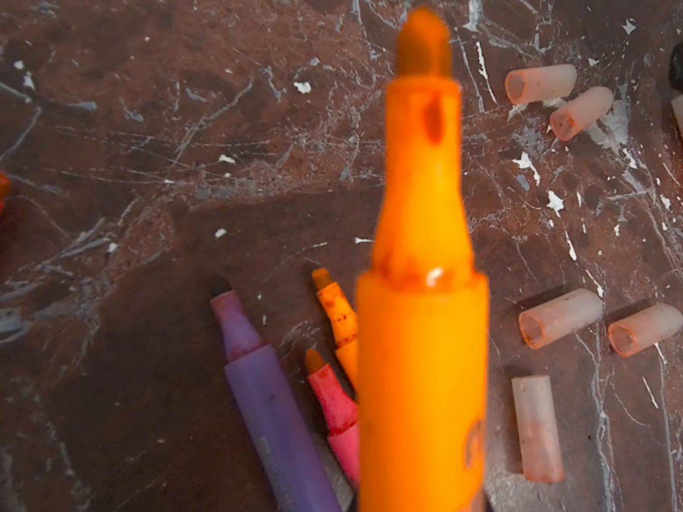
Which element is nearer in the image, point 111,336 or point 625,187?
point 111,336

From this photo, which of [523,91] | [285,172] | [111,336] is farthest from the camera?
[523,91]

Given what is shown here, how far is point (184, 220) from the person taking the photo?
0.154 metres

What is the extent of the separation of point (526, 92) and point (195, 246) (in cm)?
16.0

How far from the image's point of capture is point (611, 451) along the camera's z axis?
0.170 m

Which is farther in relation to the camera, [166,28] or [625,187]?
[625,187]

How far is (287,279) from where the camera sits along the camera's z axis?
15.7 cm

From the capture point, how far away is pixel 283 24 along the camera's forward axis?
17.9 cm

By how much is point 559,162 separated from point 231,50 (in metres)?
0.158

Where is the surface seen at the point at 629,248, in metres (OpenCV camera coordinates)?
(0.152, -0.003, 0.197)

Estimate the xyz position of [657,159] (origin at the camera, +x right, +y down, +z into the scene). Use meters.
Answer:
(0.186, -0.054, 0.216)

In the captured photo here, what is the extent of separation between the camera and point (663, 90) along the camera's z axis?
0.231 metres

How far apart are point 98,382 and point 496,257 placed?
147 millimetres

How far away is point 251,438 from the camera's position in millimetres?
143

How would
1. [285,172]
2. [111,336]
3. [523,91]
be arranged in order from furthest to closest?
1. [523,91]
2. [285,172]
3. [111,336]

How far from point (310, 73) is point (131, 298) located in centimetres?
10.2

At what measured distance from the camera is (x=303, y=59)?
0.581 ft

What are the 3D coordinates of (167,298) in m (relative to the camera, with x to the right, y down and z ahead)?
(-0.053, 0.012, 0.148)

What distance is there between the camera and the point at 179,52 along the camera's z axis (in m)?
0.166

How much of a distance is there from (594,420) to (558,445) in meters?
0.035

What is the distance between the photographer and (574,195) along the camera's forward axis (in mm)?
195

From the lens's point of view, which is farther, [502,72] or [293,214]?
[502,72]
